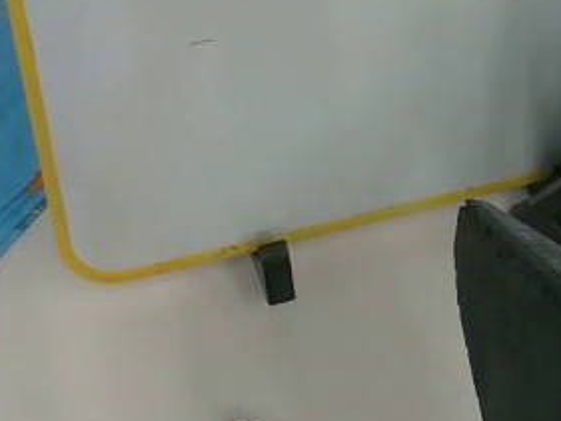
Depth reading at the spot at (74, 46)? Measure in centimetres.
Close to 31.8 cm.
Which one is more in the foreground, the spot at (88, 392) or the spot at (56, 118)?
Pretty sure it's the spot at (56, 118).
Compute the depth of the spot at (112, 256) in camera coordinates. Measure in centimetres.
Estimated at 38.0 cm.
camera to the spot at (254, 132) distance pls
Measure in centimetres.
Approximately 36.6 cm.
Distance of the spot at (164, 138) from the lens? Measure in centimetres.
It's about 35.3 cm away.
Estimate depth: the spot at (178, 260). Measure in centimetres.
39.4 cm or so.
